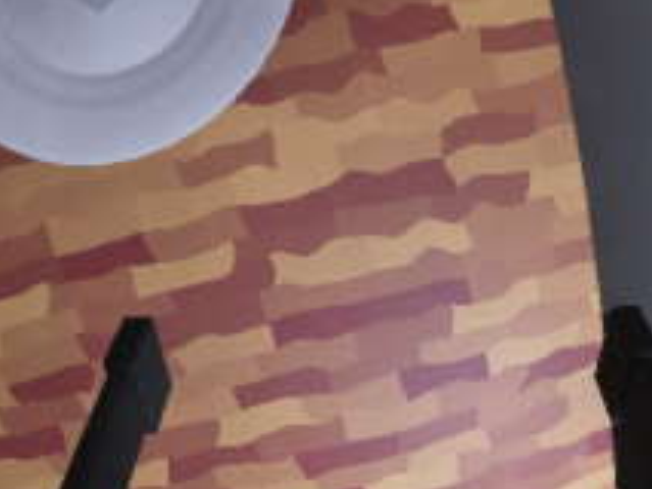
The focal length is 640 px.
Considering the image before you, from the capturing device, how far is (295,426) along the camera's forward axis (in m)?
0.275

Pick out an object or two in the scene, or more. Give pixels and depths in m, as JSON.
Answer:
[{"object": "plate", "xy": [154, 29], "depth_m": 0.233}]

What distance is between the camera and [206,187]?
25.1 centimetres

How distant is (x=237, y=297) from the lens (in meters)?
0.261

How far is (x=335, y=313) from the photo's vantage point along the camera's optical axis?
26.6 centimetres

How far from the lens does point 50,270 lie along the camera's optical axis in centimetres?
25.3

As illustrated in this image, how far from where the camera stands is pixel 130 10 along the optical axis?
231mm

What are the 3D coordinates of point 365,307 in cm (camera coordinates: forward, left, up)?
(26.6, -1.7, -2.6)

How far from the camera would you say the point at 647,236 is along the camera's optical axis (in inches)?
31.68

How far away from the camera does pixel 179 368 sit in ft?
0.871

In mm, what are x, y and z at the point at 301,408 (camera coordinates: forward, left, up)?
(273, 11, -71)
